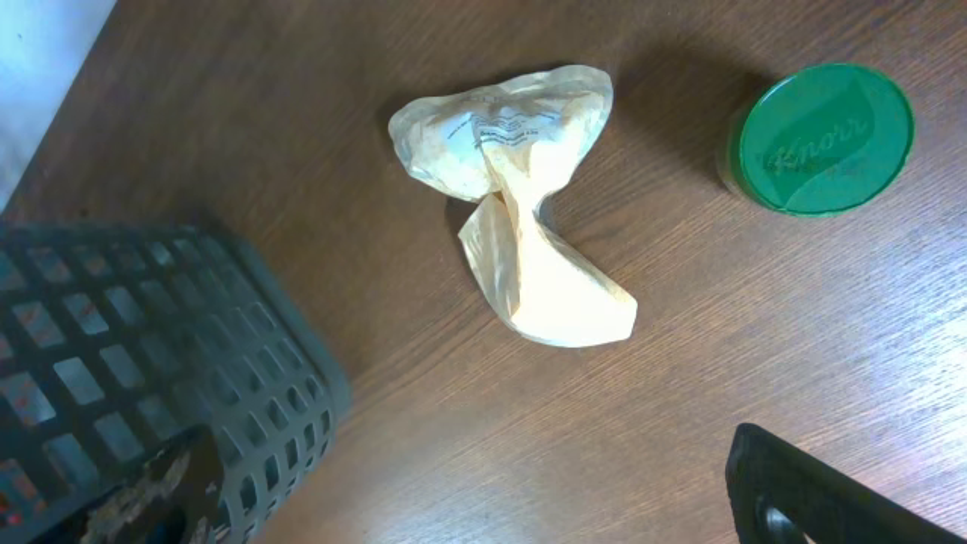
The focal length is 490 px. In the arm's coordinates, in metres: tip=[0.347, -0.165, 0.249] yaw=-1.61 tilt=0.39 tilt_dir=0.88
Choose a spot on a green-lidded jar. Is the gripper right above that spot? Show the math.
Green-lidded jar: pixel (813, 153)
Spot straight below the gripper: (599, 251)
Error right in the image ≈ 0.098 m
Error up in the image ≈ 0.062 m
Image right, in the arm's axes = (cos(yaw), sin(yaw)) = (cos(-1.61), sin(-1.61)) = (-0.039, -0.999)
Image up, in the arm's axes = (-sin(yaw), cos(yaw)) = (0.999, -0.039)
Move = error right × image right + error up × image up = 0.098 × (-0.039, -0.999) + 0.062 × (0.999, -0.039) = (0.058, -0.100) m
Target = tip + move = (0.347, -0.165) + (0.058, -0.100) = (0.405, -0.265) m
Length of the move = √(0.058² + (-0.100)²) = 0.116 m
Lined up (within 0.02 m)? 0.116 ≥ 0.02, so no
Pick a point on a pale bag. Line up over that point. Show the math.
Pale bag: pixel (491, 142)
Spot straight below the gripper: (599, 251)
Error right in the image ≈ -0.055 m
Error up in the image ≈ 0.069 m
Image right, in the arm's axes = (cos(yaw), sin(yaw)) = (cos(-1.61), sin(-1.61)) = (-0.039, -0.999)
Image up, in the arm's axes = (-sin(yaw), cos(yaw)) = (0.999, -0.039)
Move = error right × image right + error up × image up = -0.055 × (-0.039, -0.999) + 0.069 × (0.999, -0.039) = (0.071, 0.052) m
Target = tip + move = (0.347, -0.165) + (0.071, 0.052) = (0.418, -0.113) m
Length of the move = √(0.071² + 0.052²) = 0.088 m
Lined up already (within 0.02 m)? 0.088 ≥ 0.02, so no
